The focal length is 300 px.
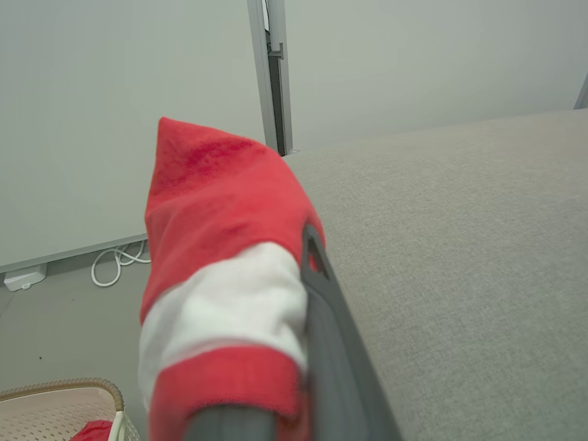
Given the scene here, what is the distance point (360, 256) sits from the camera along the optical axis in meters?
0.286

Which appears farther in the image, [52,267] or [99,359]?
[52,267]

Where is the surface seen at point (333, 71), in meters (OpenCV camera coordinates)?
(0.096, -0.365, 0.724)

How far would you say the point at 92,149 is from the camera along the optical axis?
0.667 meters

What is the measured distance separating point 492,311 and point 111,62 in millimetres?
747

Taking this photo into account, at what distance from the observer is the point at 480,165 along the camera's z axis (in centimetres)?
39.6

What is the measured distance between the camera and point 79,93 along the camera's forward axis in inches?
23.68

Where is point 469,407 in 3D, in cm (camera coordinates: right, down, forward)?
(11.0, 11.7, 18.2)

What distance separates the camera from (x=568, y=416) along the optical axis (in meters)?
0.173

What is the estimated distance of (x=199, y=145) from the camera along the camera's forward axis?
130mm

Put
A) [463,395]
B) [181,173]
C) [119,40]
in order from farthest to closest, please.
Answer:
[119,40], [463,395], [181,173]

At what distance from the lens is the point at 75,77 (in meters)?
0.585

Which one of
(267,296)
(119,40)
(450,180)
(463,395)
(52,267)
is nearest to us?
(267,296)

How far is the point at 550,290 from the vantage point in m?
0.233

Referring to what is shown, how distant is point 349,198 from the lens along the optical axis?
36.4cm

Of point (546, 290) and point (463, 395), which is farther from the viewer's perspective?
point (546, 290)

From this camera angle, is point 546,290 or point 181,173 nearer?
point 181,173

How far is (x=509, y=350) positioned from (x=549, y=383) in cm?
2.8

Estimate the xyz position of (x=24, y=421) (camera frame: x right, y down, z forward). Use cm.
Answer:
(-40.3, 30.0, 42.2)

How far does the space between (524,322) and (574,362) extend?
3.7 cm

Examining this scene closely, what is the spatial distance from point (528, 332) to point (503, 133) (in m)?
0.399

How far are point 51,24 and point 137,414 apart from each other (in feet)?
2.379

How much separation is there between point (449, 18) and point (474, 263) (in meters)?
0.749
